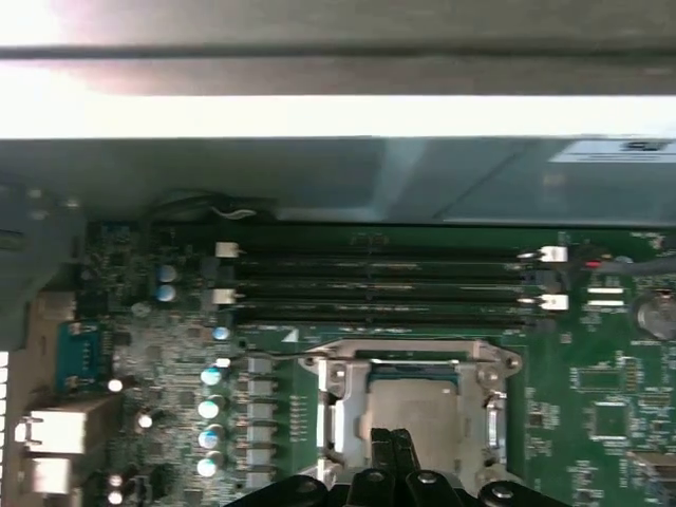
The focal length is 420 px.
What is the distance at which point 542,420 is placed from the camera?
191 millimetres

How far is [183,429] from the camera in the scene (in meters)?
0.197

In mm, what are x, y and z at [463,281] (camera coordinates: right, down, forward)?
(58, 10, 194)

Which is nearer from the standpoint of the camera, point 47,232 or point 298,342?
point 47,232

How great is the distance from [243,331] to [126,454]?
82 mm

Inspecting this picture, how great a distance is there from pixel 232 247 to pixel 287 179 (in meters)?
0.053

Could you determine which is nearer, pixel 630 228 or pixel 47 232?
pixel 47 232

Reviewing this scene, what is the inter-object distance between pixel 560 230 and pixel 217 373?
17.3cm

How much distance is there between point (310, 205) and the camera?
0.585ft

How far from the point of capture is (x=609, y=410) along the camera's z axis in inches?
7.51

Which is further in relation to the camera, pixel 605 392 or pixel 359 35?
pixel 605 392

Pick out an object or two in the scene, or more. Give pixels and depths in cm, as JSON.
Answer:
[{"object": "green board", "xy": [592, 424], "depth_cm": 19.1}, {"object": "cpu cover", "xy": [336, 406], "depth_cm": 19.0}]

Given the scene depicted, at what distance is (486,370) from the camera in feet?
0.617

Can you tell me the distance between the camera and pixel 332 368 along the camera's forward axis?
191 mm

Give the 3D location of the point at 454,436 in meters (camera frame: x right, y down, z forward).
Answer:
(0.052, 0.079, 0.185)

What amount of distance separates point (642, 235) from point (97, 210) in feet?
0.812

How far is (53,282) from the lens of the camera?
0.182m

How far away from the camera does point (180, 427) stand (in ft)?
0.645
